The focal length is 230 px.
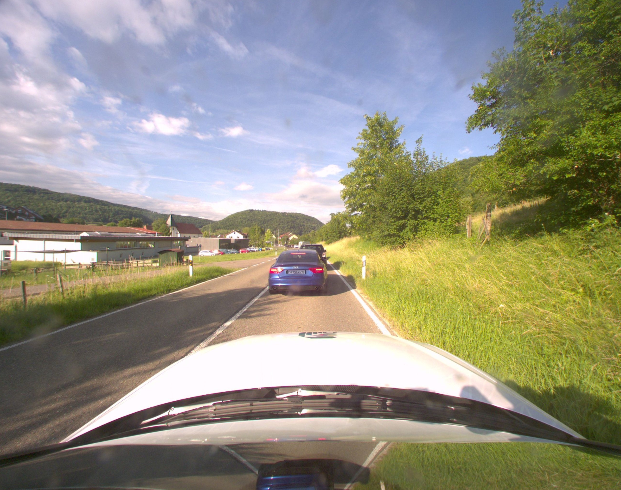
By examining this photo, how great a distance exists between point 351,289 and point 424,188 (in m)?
11.4

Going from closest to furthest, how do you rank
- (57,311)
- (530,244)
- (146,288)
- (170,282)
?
(57,311) < (530,244) < (146,288) < (170,282)

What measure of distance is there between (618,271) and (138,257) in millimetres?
66020

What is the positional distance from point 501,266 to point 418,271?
2140 mm

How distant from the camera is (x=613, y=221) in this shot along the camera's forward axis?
614cm

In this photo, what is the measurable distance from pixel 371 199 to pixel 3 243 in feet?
227

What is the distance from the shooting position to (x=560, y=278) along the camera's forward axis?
14.9 ft

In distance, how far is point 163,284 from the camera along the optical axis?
8.14 metres

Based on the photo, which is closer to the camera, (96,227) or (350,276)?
(350,276)

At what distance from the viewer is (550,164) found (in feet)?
17.7

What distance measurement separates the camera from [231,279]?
34.4 ft

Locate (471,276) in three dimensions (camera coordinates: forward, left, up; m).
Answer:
(6.16, -4.30, -0.83)

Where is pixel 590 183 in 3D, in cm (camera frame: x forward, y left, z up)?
(593, -730, 158)

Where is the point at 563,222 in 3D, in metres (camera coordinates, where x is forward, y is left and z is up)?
(6.83, -7.59, 0.66)

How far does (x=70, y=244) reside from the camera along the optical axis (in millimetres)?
42825

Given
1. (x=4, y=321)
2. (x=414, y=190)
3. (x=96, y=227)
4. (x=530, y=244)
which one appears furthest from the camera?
(x=96, y=227)

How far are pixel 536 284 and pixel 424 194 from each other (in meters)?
12.7

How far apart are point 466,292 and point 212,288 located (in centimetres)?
783

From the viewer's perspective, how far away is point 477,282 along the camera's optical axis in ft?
15.9

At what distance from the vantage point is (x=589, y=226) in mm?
5123

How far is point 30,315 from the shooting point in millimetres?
4558

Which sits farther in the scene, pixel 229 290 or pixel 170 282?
pixel 170 282

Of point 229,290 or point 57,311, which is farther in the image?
point 229,290
